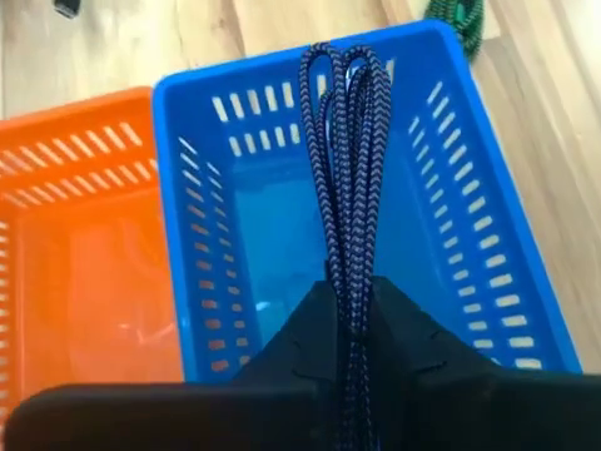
<question>If you stretched a string from point (341, 144) straight to the blue basket at (448, 226), how long would it be?</question>
<answer>0.08 m</answer>
<question>If I'm looking through this camera, how far away is the blue basket at (448, 226)?</question>
<answer>0.17 m</answer>
<question>Would you say point (341, 144) sits under 0.048 m away from the camera?</question>
<answer>No</answer>
<question>Of point (3, 261) and point (195, 318), which lies nearer to the camera?</question>
<answer>Point (195, 318)</answer>
<question>How far from the camera would you say point (272, 204) is?</question>
<answer>0.19 m</answer>
<question>I'd like the distance from the camera to point (422, 295).</question>
<answer>0.17 m</answer>
